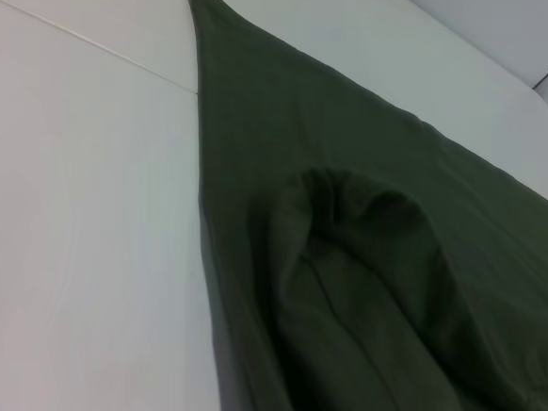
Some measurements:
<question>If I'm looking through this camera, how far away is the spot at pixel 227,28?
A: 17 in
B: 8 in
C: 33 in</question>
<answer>A</answer>
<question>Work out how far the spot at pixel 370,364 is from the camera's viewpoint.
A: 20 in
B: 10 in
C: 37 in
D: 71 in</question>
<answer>B</answer>
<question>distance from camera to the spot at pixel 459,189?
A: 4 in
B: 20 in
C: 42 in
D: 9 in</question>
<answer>B</answer>
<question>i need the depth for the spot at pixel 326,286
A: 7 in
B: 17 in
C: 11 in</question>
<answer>C</answer>
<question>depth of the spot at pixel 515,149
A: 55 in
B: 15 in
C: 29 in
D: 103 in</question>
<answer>C</answer>
